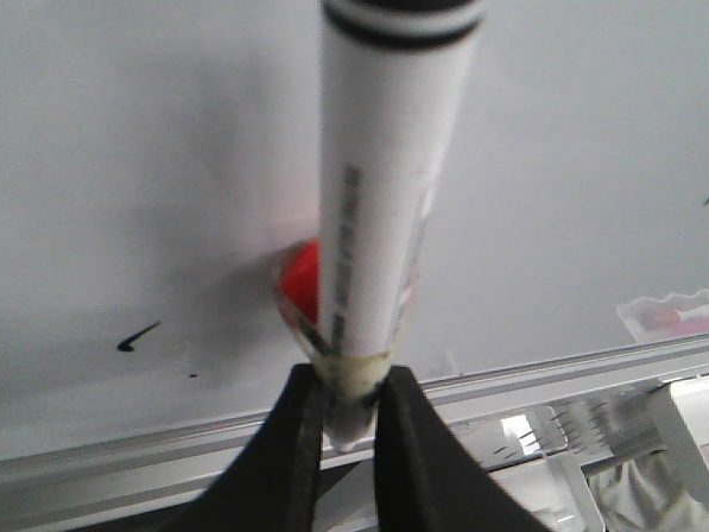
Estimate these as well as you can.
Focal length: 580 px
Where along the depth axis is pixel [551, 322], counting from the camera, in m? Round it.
0.21 meters

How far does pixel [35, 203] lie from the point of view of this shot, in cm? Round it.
9 centimeters

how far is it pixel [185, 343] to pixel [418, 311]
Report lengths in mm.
65 millimeters

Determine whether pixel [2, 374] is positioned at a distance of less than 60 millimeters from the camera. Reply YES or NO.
NO

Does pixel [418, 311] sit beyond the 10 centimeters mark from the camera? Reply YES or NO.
YES

